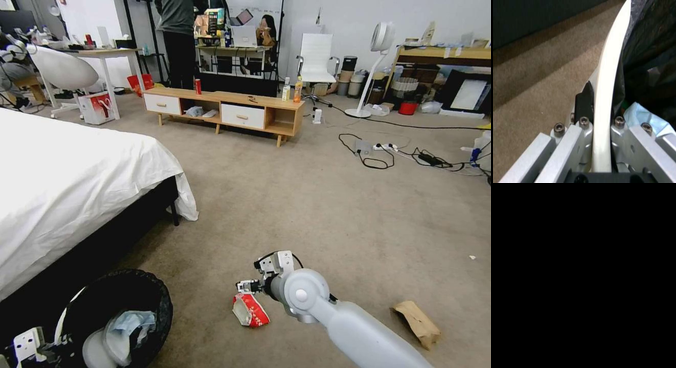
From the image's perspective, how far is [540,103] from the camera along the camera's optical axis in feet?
1.36

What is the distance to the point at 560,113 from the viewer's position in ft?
1.38

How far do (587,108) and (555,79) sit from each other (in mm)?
391

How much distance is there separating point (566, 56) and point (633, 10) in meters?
0.44

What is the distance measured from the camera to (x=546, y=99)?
1.400 ft

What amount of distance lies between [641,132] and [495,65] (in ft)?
1.64

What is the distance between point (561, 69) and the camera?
1.595 ft

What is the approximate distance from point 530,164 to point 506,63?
46.8 centimetres

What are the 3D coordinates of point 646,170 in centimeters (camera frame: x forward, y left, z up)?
(6.2, -3.0, -2.9)

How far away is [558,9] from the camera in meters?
0.30

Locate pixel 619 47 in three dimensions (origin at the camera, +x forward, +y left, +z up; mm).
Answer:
(86, -24, 22)

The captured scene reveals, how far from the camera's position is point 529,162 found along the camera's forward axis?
57 mm

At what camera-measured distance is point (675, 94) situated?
21.5cm

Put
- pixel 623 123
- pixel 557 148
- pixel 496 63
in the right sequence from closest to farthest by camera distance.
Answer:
pixel 557 148, pixel 623 123, pixel 496 63

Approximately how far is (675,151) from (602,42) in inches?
22.56

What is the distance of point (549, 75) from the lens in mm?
465

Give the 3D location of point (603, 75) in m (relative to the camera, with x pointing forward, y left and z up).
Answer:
(0.080, -0.012, 0.008)

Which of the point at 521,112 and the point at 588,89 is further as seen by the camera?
the point at 521,112

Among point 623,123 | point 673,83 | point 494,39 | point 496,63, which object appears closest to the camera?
point 623,123

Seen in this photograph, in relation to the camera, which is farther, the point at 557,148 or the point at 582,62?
the point at 582,62

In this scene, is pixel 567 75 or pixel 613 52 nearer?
pixel 613 52

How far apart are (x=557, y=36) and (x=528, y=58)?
15.1cm

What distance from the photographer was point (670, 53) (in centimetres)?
18.5
